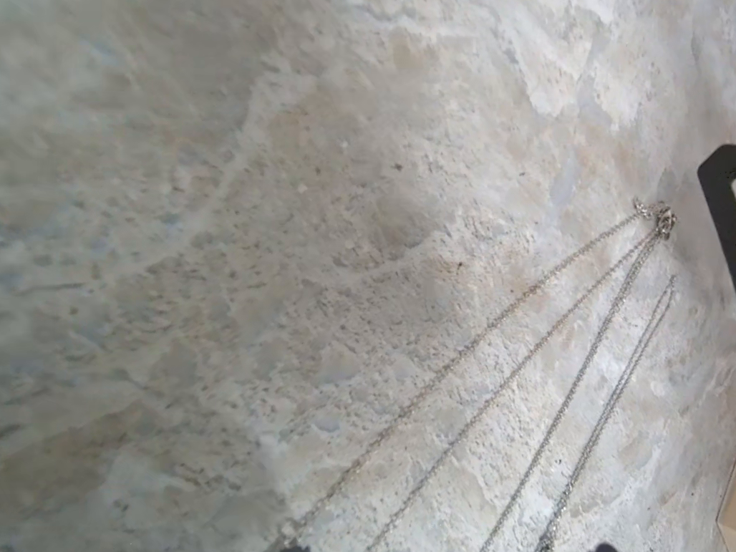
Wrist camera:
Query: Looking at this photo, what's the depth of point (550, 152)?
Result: Around 15.2cm.
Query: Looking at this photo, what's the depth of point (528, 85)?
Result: Around 14.4cm.
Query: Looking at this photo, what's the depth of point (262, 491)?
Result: Around 10.8cm.
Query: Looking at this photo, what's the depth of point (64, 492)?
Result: Around 9.0cm.
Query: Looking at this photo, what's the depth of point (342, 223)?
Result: Around 11.4cm.
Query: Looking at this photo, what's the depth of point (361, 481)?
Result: Around 12.1cm.
